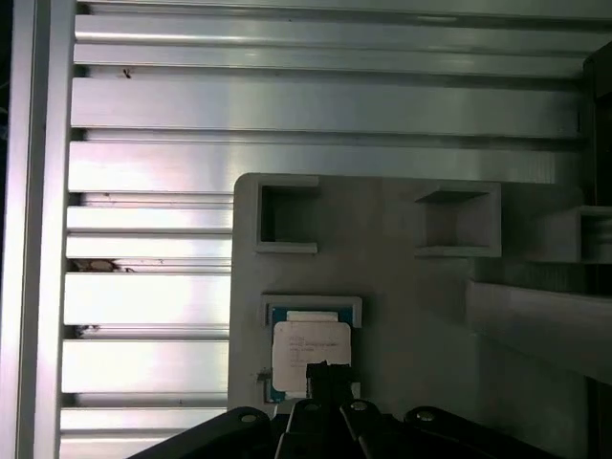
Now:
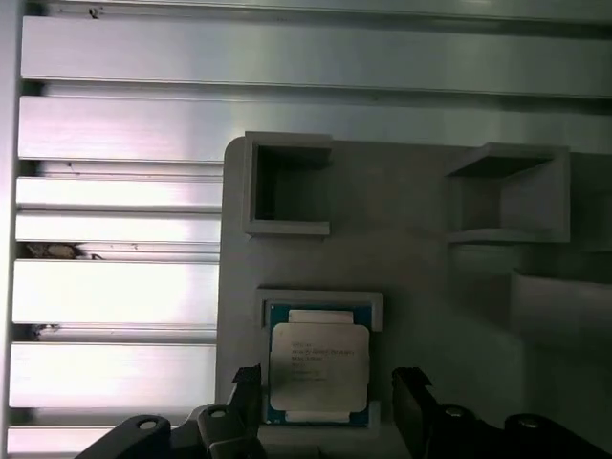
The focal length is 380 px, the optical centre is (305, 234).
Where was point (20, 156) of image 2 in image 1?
[69, 190]
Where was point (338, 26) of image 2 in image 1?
[324, 81]
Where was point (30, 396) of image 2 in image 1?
[77, 384]
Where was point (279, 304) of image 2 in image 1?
[279, 307]
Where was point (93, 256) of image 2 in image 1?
[126, 269]
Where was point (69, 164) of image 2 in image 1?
[107, 195]
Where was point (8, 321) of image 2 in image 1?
[60, 323]
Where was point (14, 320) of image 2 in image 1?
[65, 322]
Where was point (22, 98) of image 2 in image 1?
[71, 143]
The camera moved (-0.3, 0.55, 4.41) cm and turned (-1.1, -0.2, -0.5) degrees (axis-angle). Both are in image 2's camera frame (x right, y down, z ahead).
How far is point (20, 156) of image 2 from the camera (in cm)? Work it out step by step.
Same point in image 1: (69, 190)
Lens distortion: small
Corrected for the turn = (69, 190) rotated by (1.1, 0.2, 0.5) degrees = (71, 181)
Disparity in x = 71 − 20 = 51 px
Pixels from centre = 71 − 305 = -234 px
Depth = (focal length × move right − pixels from centre × move ahead) ÷ disparity = (380 × (-0.3) − (-234) × 4.41) ÷ 51 = (-114 − (-1031.94)) ÷ 51 = 917.94 ÷ 51 = 18.0 cm
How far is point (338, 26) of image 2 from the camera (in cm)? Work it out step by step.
Same point in image 1: (324, 81)
Lens distortion: small
Corrected for the turn = (324, 81) rotated by (1.1, 0.2, 0.5) degrees = (327, 73)
Disparity in y = 73 − 26 = 47 px
Pixels from centre = 73 − 234 = -161 px
Depth = (focal length × move down − pixels from centre × move ahead) ÷ disparity = (380 × 0.55 − (-161) × 4.41) ÷ 47 = (209 − (-710.01)) ÷ 47 = 919.01 ÷ 47 = 19.6 cm
